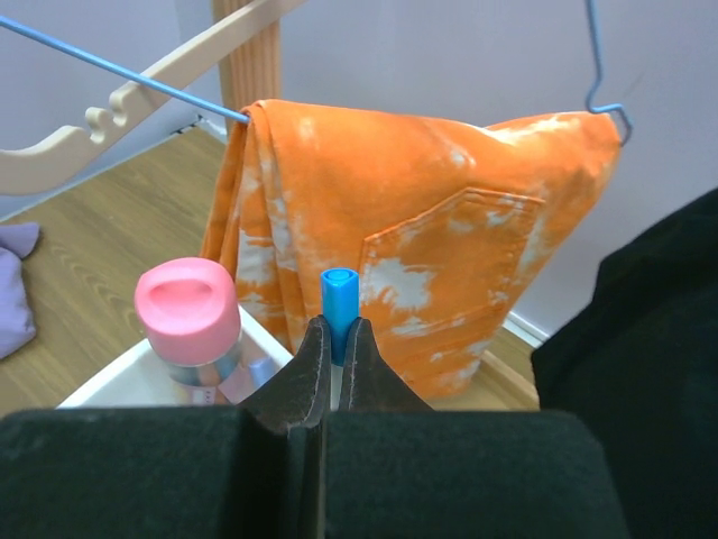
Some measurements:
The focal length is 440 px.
<question>At which pixel can you see a thin blue-tipped pen, and how far away, in meters?</question>
<answer>339,292, 0.132 metres</answer>
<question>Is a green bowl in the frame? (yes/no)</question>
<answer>No</answer>
